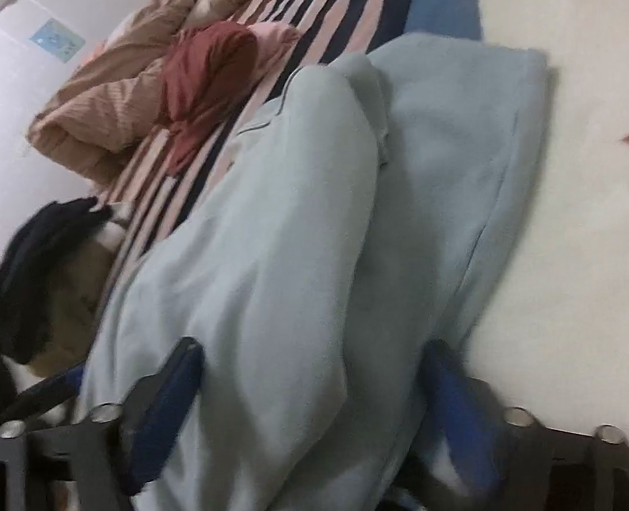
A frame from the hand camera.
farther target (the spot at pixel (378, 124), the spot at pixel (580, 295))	the spot at pixel (378, 124)
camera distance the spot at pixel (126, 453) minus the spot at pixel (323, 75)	-3.0 inches
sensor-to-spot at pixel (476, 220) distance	4.4 inches
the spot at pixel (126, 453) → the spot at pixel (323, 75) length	5.9 inches
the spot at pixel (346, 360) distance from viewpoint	4.1 inches
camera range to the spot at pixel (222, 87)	14.5 inches
